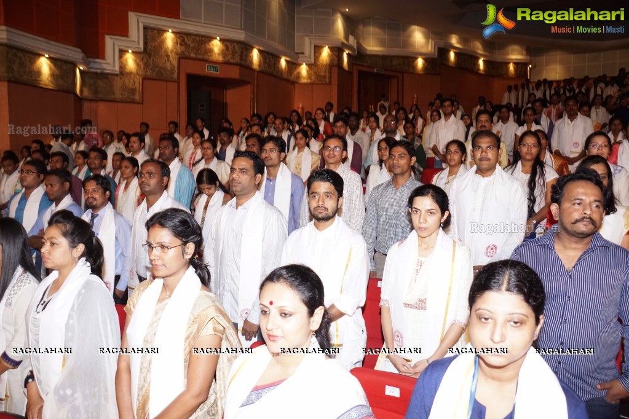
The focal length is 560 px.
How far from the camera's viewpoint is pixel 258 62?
46.4ft

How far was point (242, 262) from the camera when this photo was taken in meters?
3.48

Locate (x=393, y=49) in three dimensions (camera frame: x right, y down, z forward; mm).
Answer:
(2530, -5110, 17875)

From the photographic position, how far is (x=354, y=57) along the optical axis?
17016 millimetres

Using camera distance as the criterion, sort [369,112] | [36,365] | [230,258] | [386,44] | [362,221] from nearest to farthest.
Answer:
1. [36,365]
2. [230,258]
3. [362,221]
4. [369,112]
5. [386,44]

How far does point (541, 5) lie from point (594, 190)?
663 inches

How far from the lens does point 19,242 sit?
9.87ft

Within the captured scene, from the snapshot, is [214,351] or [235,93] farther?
[235,93]

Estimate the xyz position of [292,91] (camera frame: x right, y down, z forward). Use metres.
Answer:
(-0.61, -3.35, 15.95)

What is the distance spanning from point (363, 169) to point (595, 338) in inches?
274

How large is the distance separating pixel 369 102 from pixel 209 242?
1509 cm

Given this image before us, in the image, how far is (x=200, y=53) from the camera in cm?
1317

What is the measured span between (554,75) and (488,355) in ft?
74.4

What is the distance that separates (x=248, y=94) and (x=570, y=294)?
12659 millimetres

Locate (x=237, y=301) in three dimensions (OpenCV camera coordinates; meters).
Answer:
(-0.48, 0.57, 3.48)

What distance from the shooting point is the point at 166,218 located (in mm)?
2375

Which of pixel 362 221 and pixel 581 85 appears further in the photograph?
pixel 581 85

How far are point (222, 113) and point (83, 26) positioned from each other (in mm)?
3913

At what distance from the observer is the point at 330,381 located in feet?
5.73

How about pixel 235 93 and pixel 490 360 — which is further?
pixel 235 93

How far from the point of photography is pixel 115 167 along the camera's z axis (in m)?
7.57

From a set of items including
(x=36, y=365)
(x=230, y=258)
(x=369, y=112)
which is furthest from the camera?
(x=369, y=112)

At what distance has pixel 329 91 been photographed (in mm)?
15781
